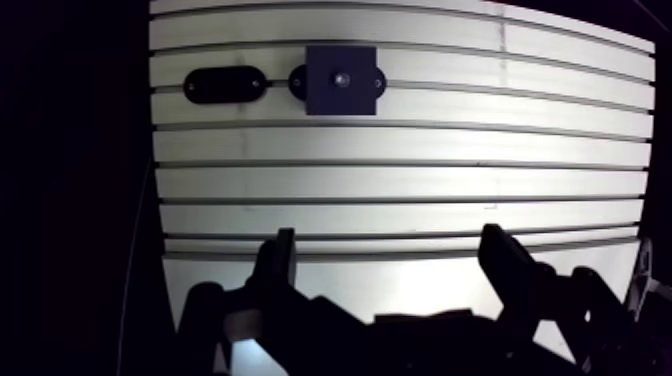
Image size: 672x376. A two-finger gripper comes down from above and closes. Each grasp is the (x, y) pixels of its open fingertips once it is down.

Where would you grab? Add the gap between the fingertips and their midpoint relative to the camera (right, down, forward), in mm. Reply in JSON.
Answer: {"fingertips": [[299, 81], [380, 82]], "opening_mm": 90, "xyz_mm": [21, -123, 415]}

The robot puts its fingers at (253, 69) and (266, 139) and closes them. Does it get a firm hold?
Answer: No

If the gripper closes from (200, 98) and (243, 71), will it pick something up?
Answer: No

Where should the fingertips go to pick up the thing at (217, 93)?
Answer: [[219, 50], [226, 120]]

